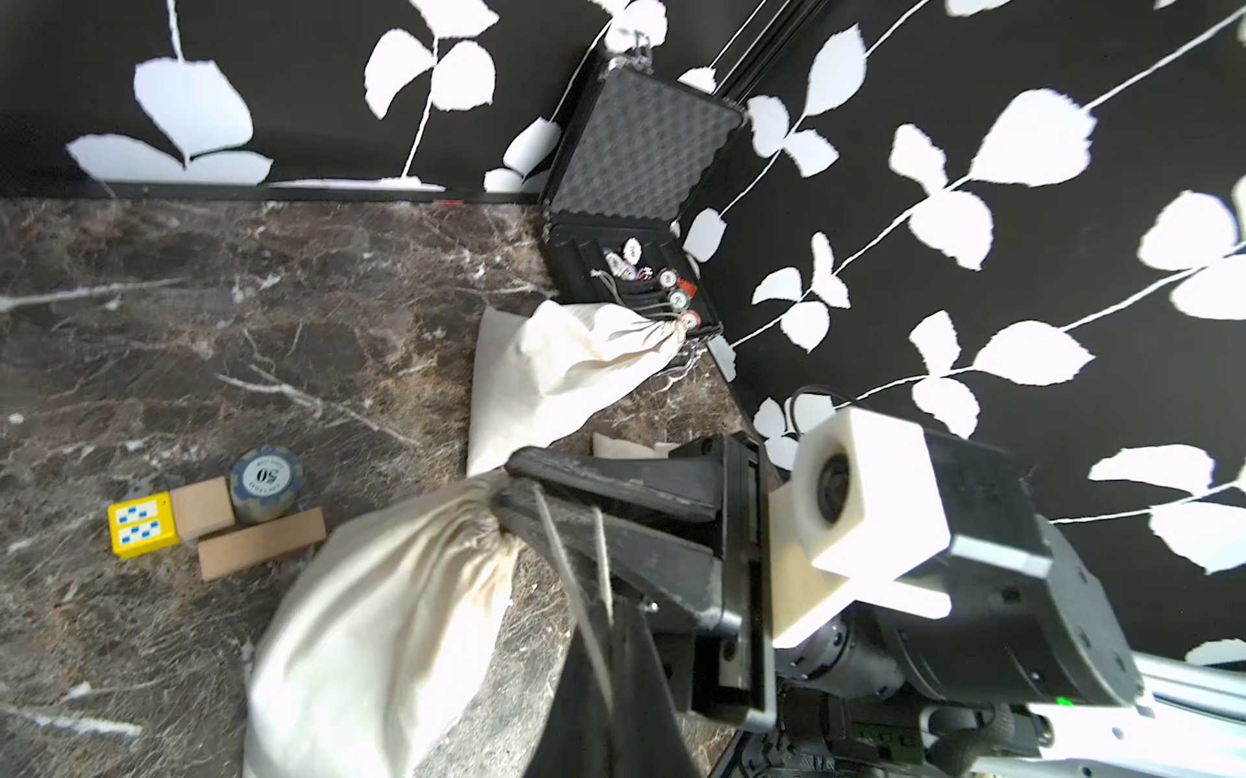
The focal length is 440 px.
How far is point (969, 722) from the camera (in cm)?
19.4
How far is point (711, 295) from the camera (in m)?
0.86
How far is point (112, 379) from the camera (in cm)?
32.7
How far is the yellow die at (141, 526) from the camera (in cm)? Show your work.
Real span ≈ 3.3 cm
Edges: (135, 500), (148, 552)
Apparent span = √((148 − 135)² + (552 − 500)²) = 54 px
Depth = focal length × real span ÷ apparent span = 440 × 3.3 ÷ 54 = 26.9 cm
